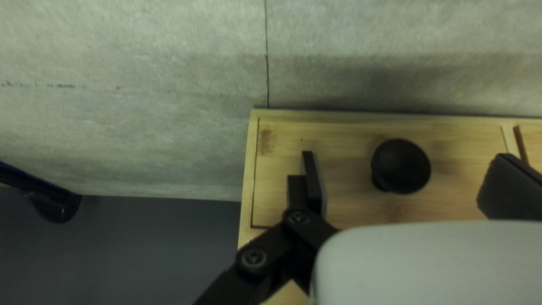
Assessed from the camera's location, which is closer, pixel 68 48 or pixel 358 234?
pixel 358 234

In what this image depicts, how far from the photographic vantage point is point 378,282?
0.067 metres

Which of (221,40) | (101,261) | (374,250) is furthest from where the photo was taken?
(101,261)

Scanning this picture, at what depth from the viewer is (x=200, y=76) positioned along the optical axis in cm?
17.5

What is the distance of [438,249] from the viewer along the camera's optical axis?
0.073 meters

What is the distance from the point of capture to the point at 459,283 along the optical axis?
2.56 inches

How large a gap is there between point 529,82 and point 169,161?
295mm

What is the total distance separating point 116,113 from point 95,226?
34.8cm

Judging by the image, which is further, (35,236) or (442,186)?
(35,236)

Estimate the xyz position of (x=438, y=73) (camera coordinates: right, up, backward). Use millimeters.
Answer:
(90, 43, -162)

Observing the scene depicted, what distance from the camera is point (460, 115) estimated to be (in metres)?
0.200

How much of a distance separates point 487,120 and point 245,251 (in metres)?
0.180

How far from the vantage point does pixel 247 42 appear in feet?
0.481

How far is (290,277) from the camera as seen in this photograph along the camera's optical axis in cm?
10.8

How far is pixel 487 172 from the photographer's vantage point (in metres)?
0.145

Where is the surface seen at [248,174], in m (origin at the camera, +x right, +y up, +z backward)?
(-0.013, -0.013, -0.180)

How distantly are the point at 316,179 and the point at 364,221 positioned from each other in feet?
0.201

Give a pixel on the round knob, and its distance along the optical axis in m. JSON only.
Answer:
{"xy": [400, 166], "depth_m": 0.158}

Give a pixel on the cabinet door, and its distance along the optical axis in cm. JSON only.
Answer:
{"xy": [349, 135], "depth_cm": 18.6}
